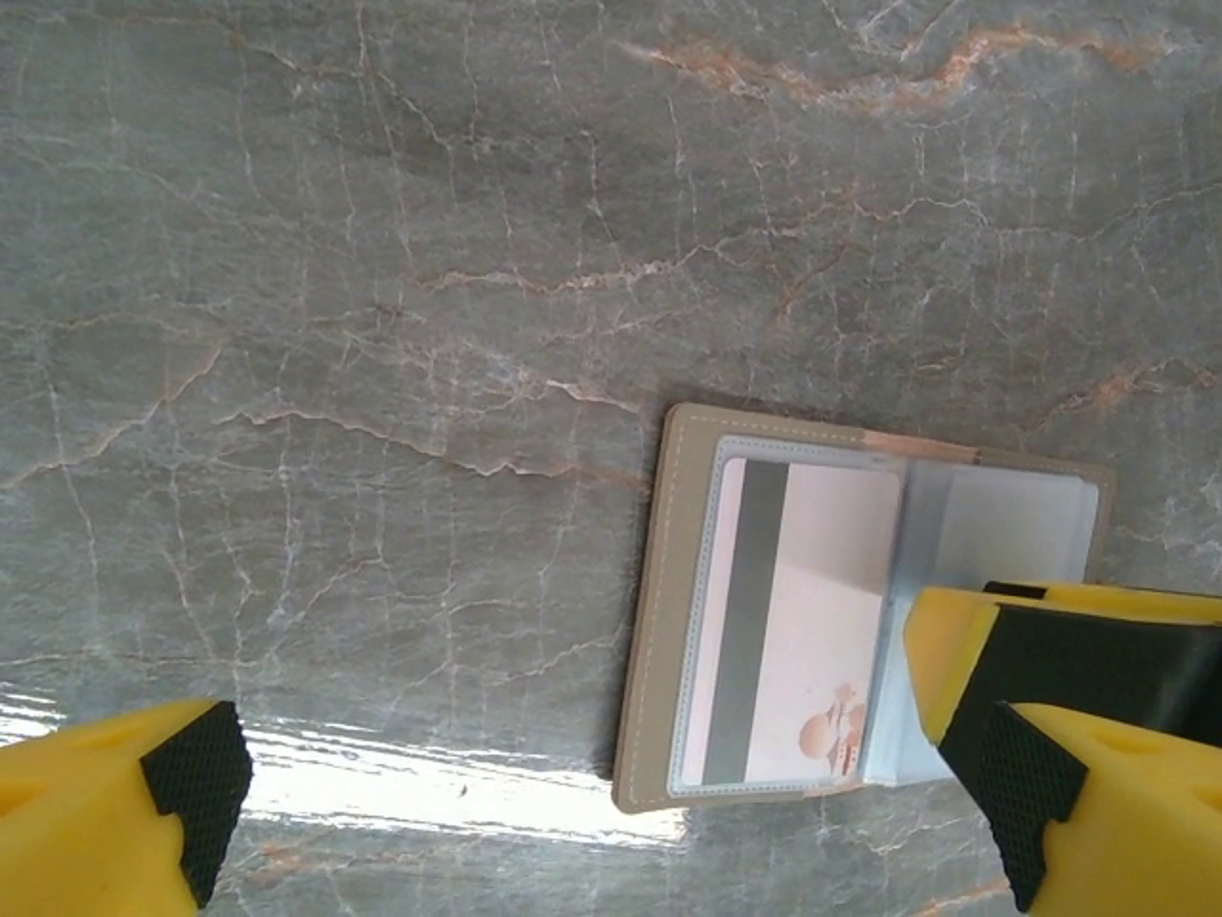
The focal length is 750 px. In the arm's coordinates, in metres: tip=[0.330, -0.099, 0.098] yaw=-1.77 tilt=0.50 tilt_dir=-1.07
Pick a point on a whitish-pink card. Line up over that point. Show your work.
Whitish-pink card: pixel (821, 595)
Going straight down, the gripper lands at: (469, 565)
Gap right in the picture: about 0.091 m
Gap up in the picture: about -0.016 m
Picture right, in the arm's axes = (cos(yaw), sin(yaw)) = (cos(-1.77), sin(-1.77)) = (-0.198, -0.980)
Picture up, in the arm's axes = (-sin(yaw), cos(yaw)) = (0.980, -0.198)
Move = gap right * picture right + gap up * picture up = 0.091 * (-0.198, -0.980) + (-0.016) * (0.980, -0.198) = (-0.034, -0.086) m
Target = tip + move = (0.330, -0.099) + (-0.034, -0.086) = (0.296, -0.185) m
Distance to move = sqrt((-0.034)^2 + (-0.086)^2) = 0.092 m
Lined up before moving (within 0.02 m)? 0.092 >= 0.02, so no
